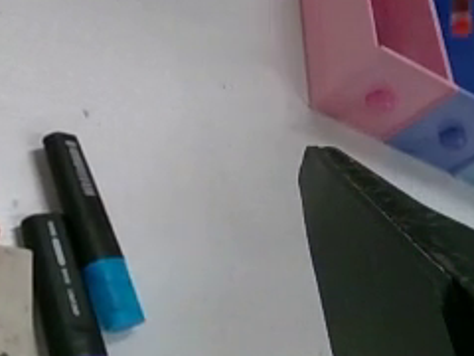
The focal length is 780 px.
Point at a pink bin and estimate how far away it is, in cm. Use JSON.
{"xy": [378, 74], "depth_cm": 53.1}
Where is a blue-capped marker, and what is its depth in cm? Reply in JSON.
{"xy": [101, 264], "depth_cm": 36.9}
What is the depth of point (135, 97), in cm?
46.8
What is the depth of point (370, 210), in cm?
10.8
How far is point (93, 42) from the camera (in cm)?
47.6
